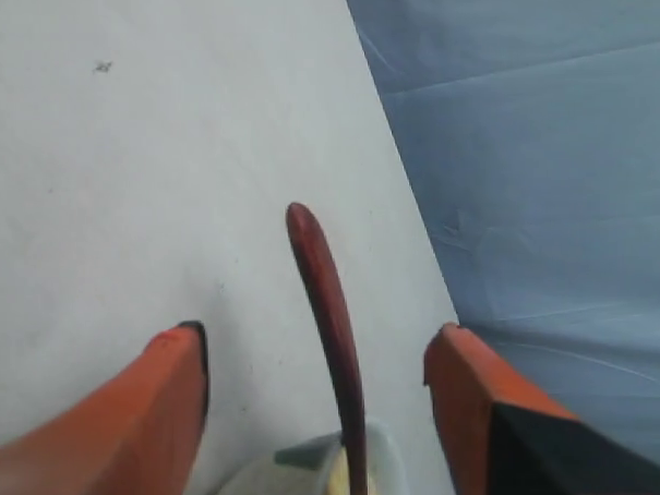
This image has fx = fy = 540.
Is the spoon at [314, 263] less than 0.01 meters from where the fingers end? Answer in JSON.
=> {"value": false}
